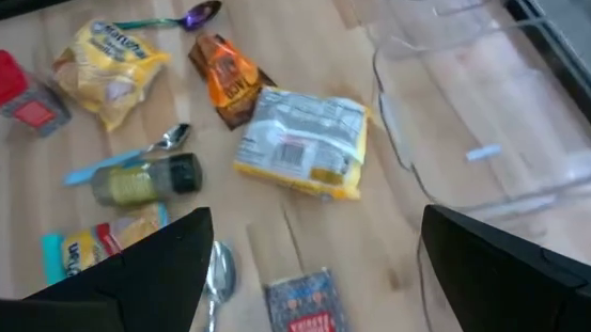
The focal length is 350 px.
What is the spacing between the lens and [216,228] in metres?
0.373

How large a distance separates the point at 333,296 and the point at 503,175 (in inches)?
9.03

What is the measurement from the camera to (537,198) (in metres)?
0.364

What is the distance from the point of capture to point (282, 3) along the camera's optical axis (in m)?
0.481

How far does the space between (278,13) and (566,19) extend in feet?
1.184

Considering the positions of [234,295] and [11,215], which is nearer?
[234,295]

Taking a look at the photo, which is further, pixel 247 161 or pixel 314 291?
pixel 247 161

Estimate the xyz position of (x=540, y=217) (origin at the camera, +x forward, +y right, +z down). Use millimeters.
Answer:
(356, 252, 53)

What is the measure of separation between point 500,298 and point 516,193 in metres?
0.343

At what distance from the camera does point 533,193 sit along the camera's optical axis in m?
0.365

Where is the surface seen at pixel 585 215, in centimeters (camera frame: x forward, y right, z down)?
(35.4, 29.7, 5.0)

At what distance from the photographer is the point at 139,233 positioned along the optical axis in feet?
1.101

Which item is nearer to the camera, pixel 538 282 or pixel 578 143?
pixel 538 282

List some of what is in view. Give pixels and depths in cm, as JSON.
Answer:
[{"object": "small patterned box", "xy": [311, 320], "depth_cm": 29.5}]

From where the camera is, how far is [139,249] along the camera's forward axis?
0.249 feet

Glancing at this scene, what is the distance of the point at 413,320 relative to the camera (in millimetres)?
329

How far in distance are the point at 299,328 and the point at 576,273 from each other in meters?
0.260

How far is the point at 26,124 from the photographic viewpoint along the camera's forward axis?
395 mm
